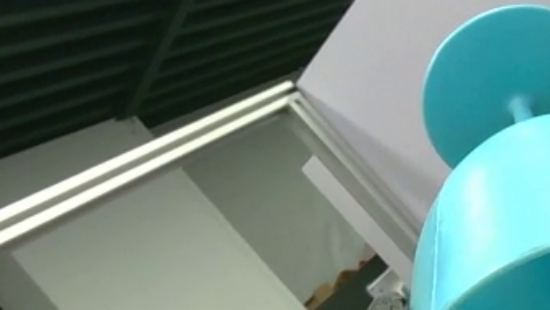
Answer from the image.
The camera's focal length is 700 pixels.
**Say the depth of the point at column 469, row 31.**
~24.5 cm.

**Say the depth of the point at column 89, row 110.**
~328.1 cm.

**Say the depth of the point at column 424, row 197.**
~89.3 cm.

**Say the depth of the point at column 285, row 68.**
~427.6 cm.

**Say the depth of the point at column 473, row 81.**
~25.0 cm.

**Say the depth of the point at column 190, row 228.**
~337.1 cm.

